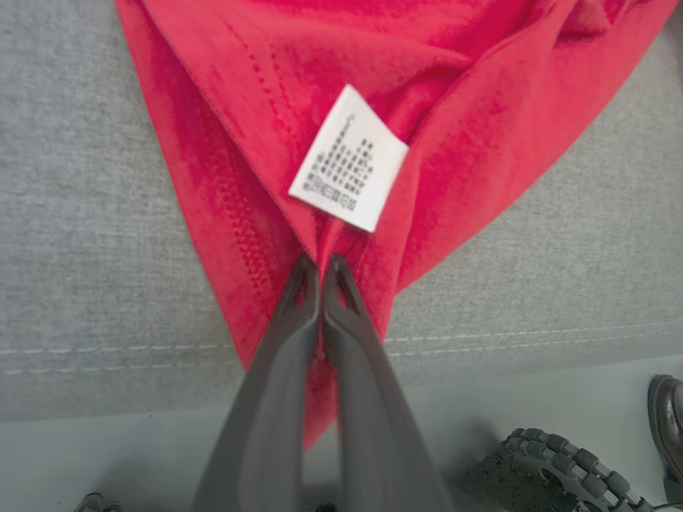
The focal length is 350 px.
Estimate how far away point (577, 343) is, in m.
0.153
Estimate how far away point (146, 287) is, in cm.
9.5
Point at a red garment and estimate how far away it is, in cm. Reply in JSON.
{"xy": [489, 77], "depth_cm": 10.4}
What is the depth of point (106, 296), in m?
0.093
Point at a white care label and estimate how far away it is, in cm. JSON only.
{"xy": [356, 155], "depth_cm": 9.6}
